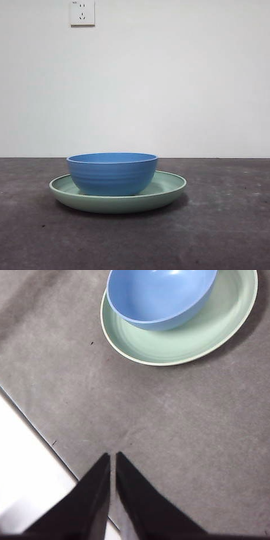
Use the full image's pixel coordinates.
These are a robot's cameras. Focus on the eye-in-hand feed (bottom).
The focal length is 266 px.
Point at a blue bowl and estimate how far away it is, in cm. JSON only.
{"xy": [163, 287], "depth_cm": 37.4}
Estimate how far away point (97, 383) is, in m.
0.379
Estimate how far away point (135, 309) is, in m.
0.366
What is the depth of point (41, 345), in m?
0.444
